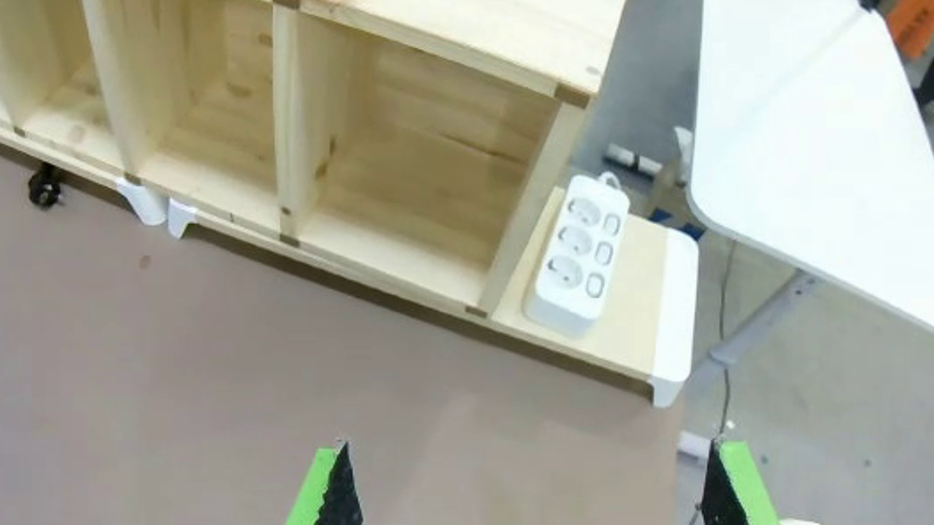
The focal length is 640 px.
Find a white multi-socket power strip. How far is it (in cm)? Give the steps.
Position in the image: (568, 295)
Opposite edges: (550, 239), (614, 264)
Apparent size = √((614 - 550)² + (264 - 239)²) = 69 px
True size ≈ 6.9 cm
Depth = focal length · true size / apparent size = 640 · 6.9 / 69 = 64.0 cm
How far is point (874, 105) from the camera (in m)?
1.238
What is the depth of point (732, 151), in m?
0.990
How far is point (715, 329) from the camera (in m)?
1.916
